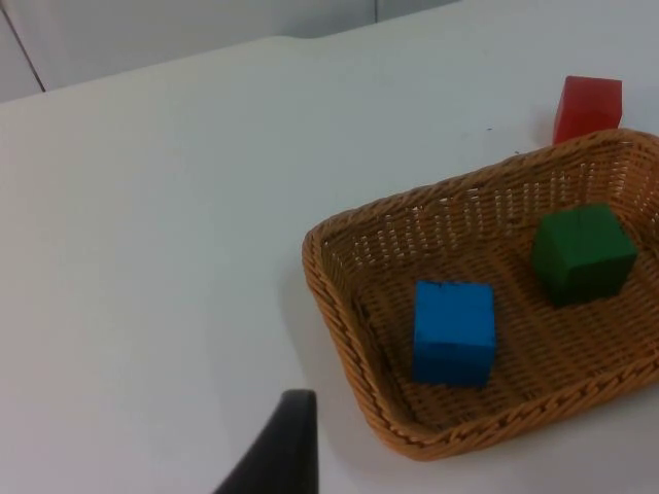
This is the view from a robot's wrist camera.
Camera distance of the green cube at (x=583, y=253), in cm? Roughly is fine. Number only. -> 43
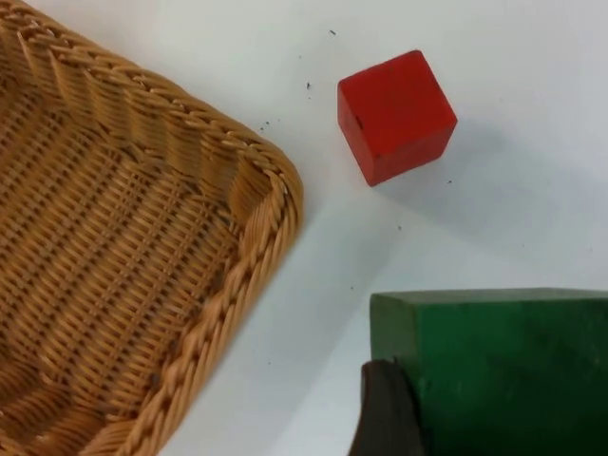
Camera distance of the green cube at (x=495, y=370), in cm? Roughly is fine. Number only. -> 10
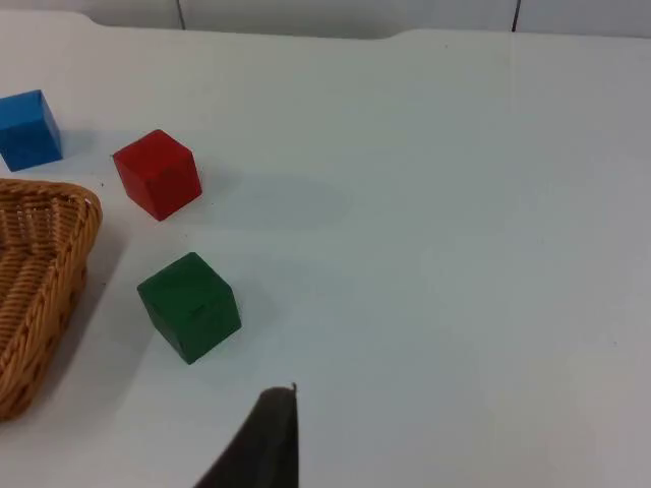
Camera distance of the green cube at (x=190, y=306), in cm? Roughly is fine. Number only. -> 42
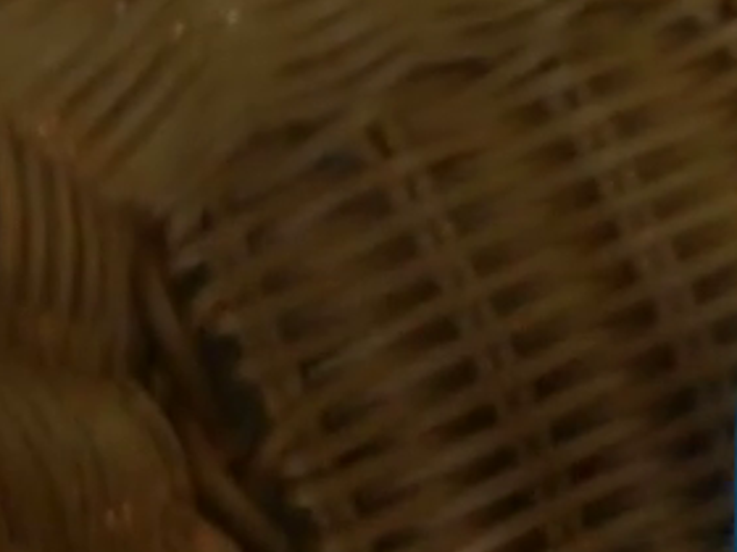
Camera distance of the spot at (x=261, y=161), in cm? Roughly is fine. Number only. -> 19
